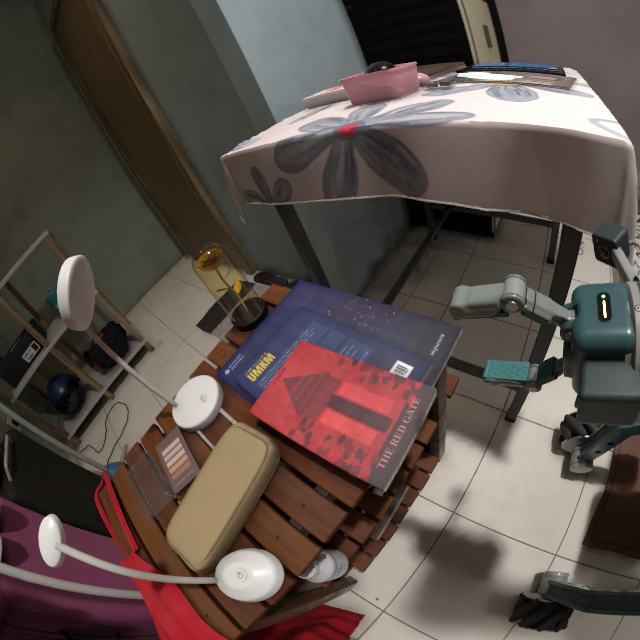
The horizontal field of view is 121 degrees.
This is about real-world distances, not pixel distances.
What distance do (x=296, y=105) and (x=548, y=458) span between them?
1.161 m

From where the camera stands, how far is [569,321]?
4.50 inches

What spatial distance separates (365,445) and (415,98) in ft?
1.595

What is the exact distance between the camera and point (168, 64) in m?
0.689

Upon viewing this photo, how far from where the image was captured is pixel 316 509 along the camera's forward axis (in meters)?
0.262

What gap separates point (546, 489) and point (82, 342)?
2539 millimetres

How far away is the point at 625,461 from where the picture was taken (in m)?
0.424

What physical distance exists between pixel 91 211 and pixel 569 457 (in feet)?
8.504

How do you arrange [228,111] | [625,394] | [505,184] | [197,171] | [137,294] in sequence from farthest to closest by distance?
[137,294]
[197,171]
[228,111]
[505,184]
[625,394]

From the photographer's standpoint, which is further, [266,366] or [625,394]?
[266,366]

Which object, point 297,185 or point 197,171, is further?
point 197,171

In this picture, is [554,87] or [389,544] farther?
[389,544]

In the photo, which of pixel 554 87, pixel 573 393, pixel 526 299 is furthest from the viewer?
pixel 573 393

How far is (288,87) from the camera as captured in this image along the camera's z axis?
66.0cm

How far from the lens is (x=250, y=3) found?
46.4 cm

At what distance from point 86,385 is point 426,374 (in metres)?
1.835

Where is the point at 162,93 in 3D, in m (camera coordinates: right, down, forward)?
(-0.616, -0.886, 0.832)

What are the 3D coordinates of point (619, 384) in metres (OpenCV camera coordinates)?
(0.132, 0.029, 0.084)

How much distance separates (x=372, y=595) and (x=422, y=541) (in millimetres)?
183

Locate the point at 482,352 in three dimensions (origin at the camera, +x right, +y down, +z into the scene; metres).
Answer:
(0.495, 0.099, 0.825)

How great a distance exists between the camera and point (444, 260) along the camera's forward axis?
1137 mm

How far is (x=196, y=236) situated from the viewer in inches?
67.04

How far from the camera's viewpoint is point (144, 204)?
5.859 ft
